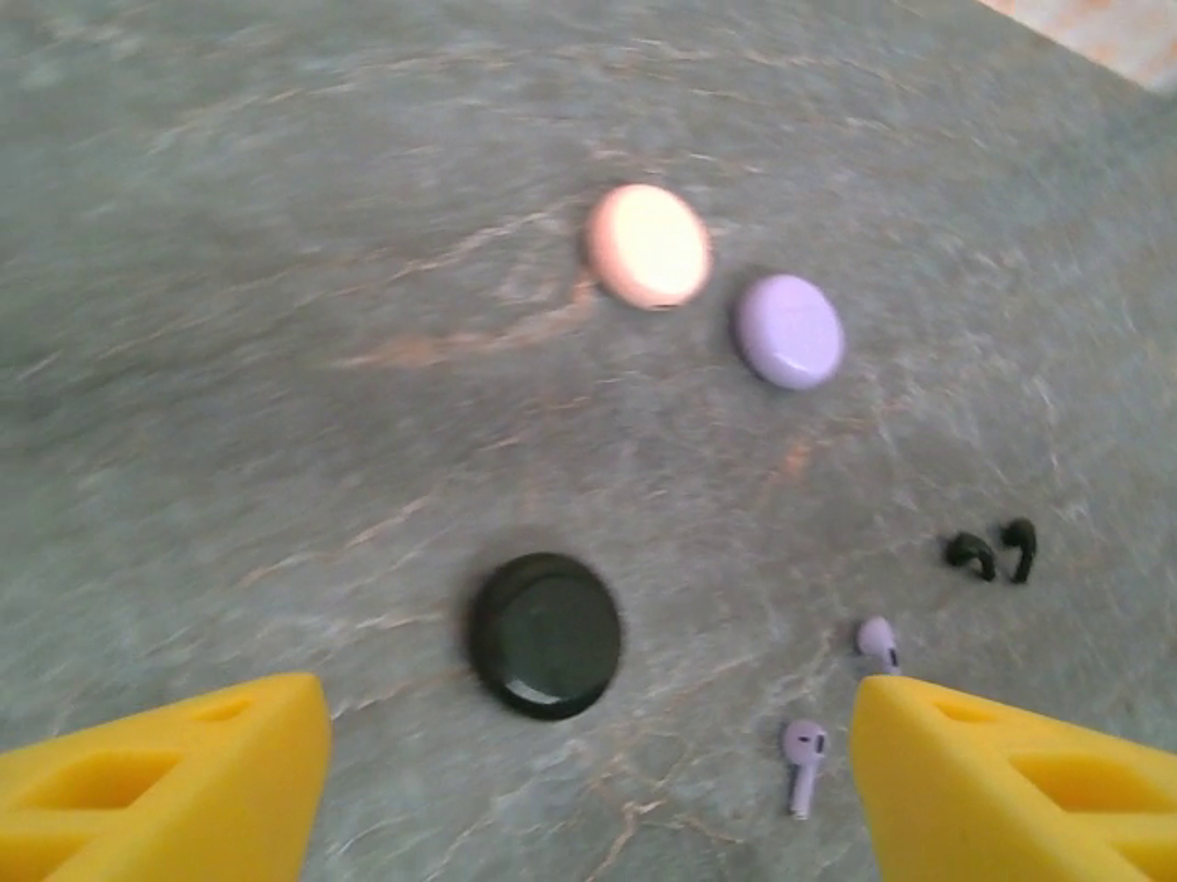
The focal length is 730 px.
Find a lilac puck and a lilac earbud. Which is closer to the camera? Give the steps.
Lilac puck: pixel (786, 322), depth ≈ 29.4 cm
Lilac earbud: pixel (802, 739), depth ≈ 25.5 cm
Comparison: 25.5 < 29.4
Closer: lilac earbud
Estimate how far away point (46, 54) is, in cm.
20.6
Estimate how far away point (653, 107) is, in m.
0.320
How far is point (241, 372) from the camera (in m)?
0.207
